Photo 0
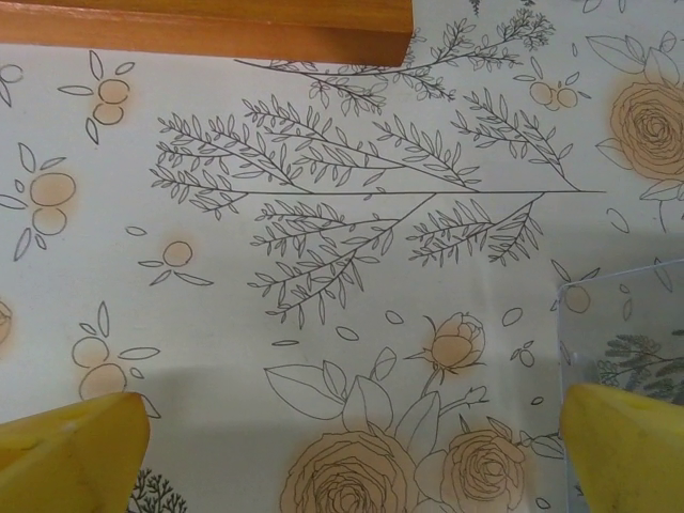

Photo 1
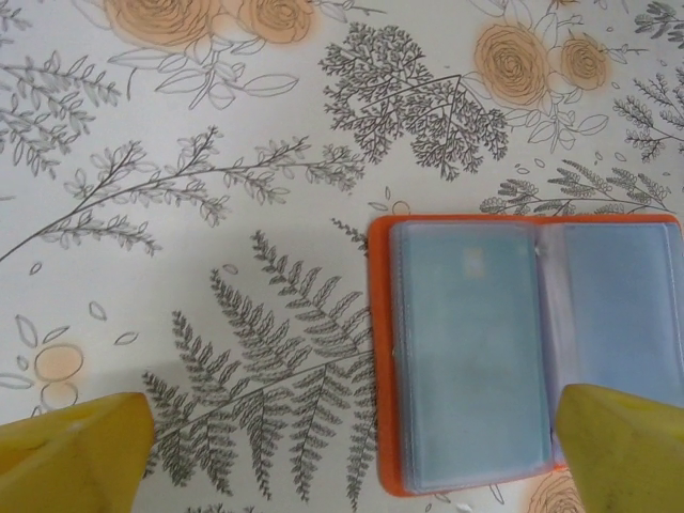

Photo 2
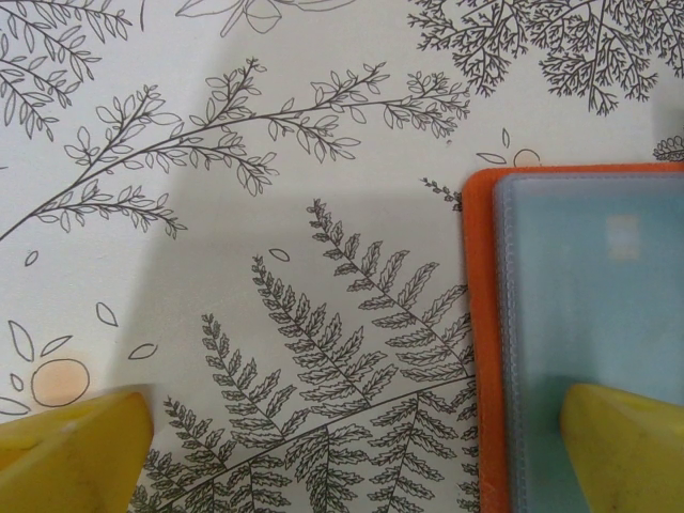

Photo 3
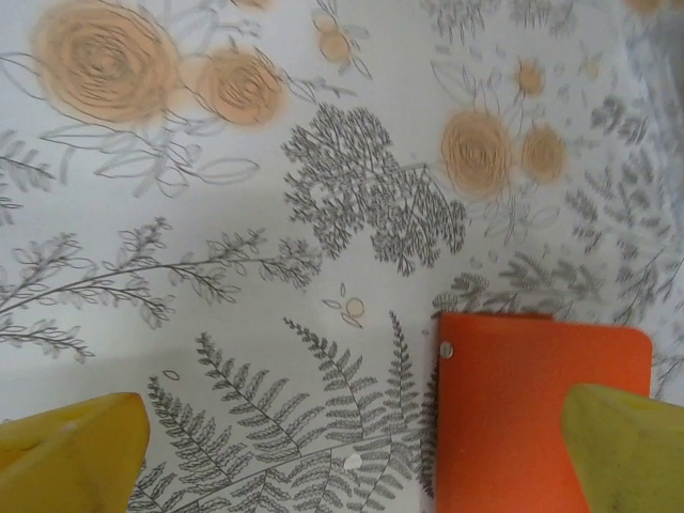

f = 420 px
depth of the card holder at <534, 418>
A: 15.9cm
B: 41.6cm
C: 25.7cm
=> A
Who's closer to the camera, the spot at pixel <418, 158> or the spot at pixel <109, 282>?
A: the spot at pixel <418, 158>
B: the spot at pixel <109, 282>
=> B
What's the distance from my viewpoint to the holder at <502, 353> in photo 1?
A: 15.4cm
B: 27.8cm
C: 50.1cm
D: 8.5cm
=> A
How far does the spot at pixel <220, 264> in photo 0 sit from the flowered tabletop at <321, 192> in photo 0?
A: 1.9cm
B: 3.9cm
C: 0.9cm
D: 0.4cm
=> B
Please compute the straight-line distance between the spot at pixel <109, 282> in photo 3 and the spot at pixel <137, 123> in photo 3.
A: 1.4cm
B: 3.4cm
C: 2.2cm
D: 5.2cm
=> D
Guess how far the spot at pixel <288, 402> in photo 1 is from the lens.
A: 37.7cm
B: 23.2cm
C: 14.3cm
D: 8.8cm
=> C
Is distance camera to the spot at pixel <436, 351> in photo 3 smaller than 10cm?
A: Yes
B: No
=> B
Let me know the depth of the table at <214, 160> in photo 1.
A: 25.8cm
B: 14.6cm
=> B
